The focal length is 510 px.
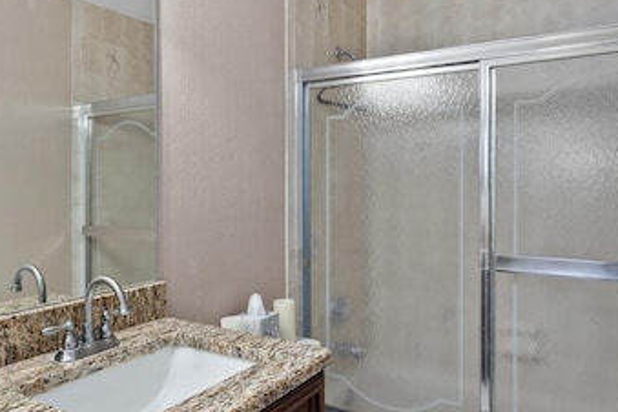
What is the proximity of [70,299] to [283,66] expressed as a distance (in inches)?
49.6

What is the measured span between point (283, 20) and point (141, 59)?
80 cm

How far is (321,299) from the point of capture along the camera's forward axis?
2.25 m

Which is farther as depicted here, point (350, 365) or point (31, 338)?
point (350, 365)

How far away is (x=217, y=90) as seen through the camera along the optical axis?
171 centimetres

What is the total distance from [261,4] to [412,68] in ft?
2.07

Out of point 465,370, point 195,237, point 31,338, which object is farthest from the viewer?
point 465,370

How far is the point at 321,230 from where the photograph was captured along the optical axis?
2.23m

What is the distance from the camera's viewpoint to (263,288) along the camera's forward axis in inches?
77.8

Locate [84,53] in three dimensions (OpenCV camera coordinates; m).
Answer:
(-0.59, -0.40, 1.28)

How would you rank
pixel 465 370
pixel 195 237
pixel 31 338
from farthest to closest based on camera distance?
pixel 465 370 → pixel 195 237 → pixel 31 338

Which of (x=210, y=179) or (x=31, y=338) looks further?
(x=210, y=179)

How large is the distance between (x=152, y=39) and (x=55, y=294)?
2.53ft

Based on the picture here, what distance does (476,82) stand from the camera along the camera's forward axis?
6.19 ft

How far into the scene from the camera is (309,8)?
2237 mm

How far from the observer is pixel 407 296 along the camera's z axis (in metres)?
2.25

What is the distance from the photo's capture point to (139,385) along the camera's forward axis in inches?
47.9

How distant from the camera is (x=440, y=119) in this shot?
2015 millimetres

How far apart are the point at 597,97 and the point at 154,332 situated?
1600 millimetres

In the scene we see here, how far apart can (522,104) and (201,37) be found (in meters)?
1.14

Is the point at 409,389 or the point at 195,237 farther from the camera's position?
the point at 409,389

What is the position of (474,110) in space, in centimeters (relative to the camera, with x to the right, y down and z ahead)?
(60, -35, 191)

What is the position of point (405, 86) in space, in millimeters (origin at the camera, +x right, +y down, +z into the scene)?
(375, -477, 2058)
